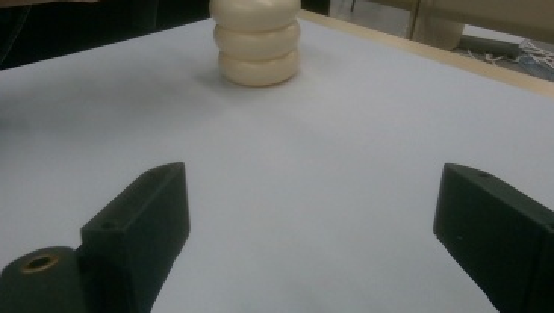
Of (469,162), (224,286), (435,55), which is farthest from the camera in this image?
(435,55)

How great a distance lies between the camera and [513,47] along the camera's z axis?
1937 millimetres

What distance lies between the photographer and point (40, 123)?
359 mm

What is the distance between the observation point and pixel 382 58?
456 mm

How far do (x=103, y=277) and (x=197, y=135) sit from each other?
27.2cm

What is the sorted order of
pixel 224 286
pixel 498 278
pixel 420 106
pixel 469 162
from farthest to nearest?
pixel 420 106
pixel 469 162
pixel 224 286
pixel 498 278

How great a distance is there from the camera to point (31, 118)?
367mm

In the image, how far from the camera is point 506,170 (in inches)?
10.89

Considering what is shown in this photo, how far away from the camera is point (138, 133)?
1.106 ft

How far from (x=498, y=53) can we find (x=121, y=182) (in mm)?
2347

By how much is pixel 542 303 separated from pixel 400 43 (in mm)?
549

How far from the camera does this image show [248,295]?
0.202 meters

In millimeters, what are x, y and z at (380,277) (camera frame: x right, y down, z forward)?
(66, 77, 207)

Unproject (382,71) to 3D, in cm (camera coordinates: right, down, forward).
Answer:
(13.6, -11.0, 42.4)

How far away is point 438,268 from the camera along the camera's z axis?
211 millimetres

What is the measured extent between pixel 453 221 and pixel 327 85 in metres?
0.324

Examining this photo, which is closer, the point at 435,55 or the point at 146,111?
the point at 146,111

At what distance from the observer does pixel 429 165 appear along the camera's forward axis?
0.934ft

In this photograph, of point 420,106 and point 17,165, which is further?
point 420,106

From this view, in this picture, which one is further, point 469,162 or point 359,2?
point 359,2

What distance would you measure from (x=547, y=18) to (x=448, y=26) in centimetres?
65.2

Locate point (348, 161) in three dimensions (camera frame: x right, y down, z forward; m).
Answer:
(0.064, 0.004, 0.293)

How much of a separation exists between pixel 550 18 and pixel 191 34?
4.783 ft
